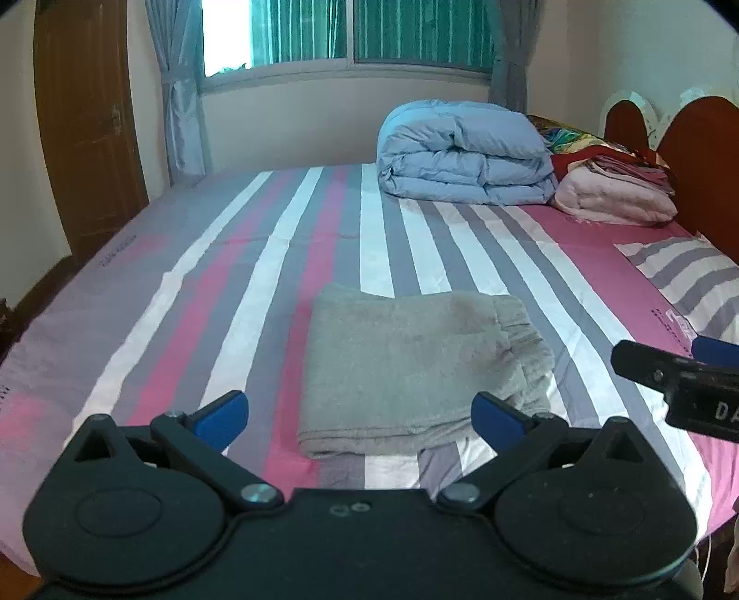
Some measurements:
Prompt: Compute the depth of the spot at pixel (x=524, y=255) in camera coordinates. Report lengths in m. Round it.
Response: 0.65 m

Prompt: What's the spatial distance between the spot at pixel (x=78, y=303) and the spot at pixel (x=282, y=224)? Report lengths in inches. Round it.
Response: 20 in

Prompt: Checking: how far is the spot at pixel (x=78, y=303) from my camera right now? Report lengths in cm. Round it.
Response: 53 cm

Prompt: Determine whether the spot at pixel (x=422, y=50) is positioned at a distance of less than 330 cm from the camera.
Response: yep

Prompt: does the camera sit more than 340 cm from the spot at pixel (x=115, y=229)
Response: nope

